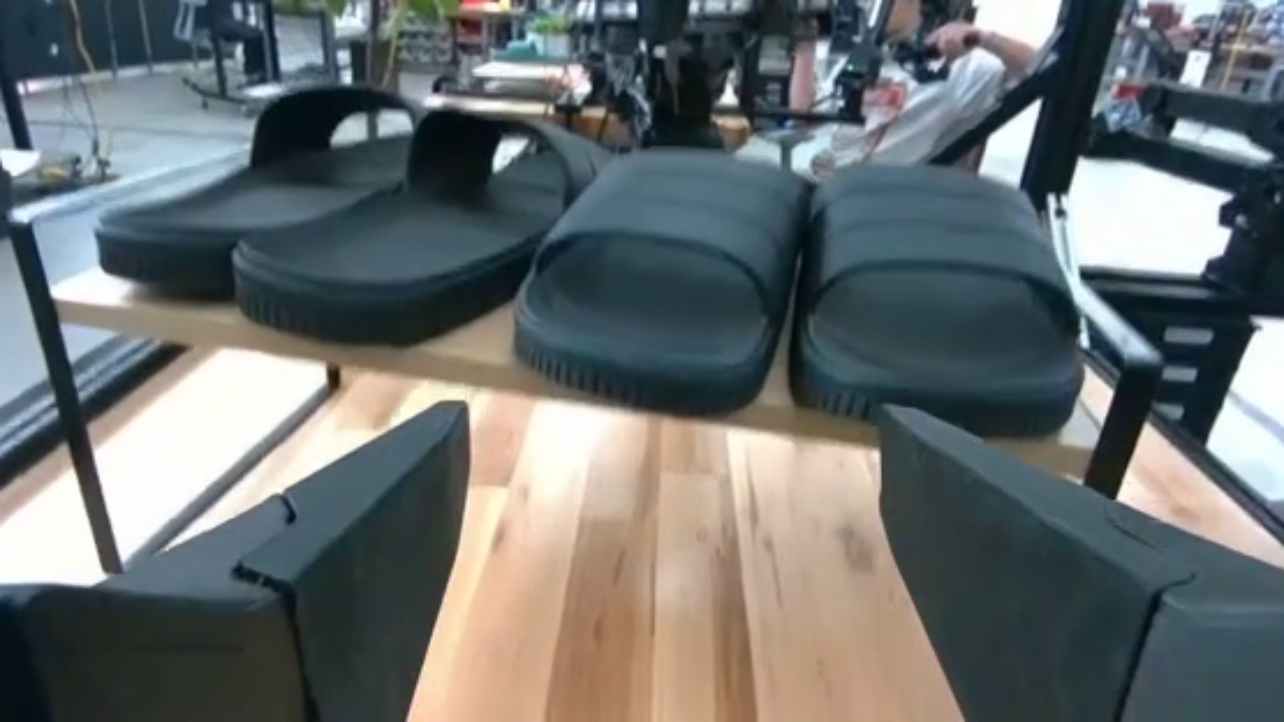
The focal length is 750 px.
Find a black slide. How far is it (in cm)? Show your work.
Pixel: (651, 304)
Opposite edges: (540, 250), (784, 304)
Span in pixels = √((784 − 540)² + (304 − 250)²) = 250 px
Actual span ≈ 9.2 cm
Depth = focal length × actual span ÷ span in pixels = 750 × 9.2 ÷ 250 = 27.6 cm
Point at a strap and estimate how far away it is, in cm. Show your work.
Pixel: (301, 119)
Opposite edges: (252, 137), (396, 95)
Span in pixels = √((396 − 252)² + (137 − 95)²) = 150 px
Actual span ≈ 8.1 cm
Depth = focal length × actual span ÷ span in pixels = 750 × 8.1 ÷ 150 = 40.5 cm
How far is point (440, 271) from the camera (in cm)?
28.0
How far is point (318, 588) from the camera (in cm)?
6.3
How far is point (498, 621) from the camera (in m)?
0.349
